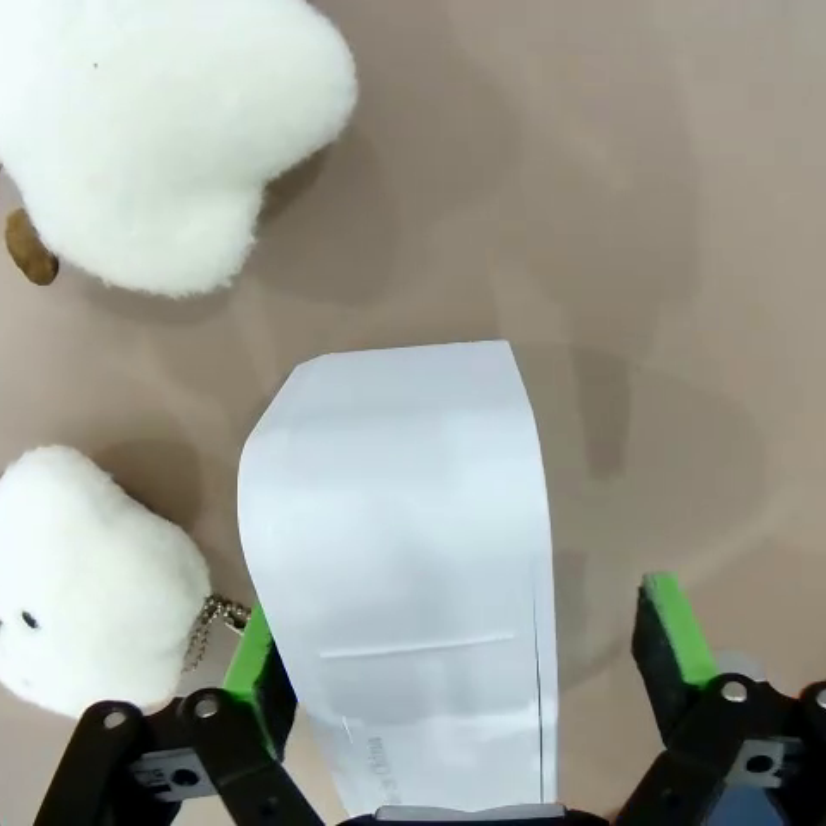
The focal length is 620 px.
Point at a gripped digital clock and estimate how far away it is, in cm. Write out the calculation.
Pixel: (403, 587)
Endpoints: (256, 593), (553, 569)
Span in the image = sqrt((553 - 256)^2 + (593 - 569)^2) = 298 px
Real span: about 4.6 cm
Depth = focal length * real span / span in the image = 620 * 4.6 / 298 = 9.6 cm
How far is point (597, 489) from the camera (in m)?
0.16
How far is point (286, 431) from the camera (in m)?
0.10
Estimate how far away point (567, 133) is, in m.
0.13
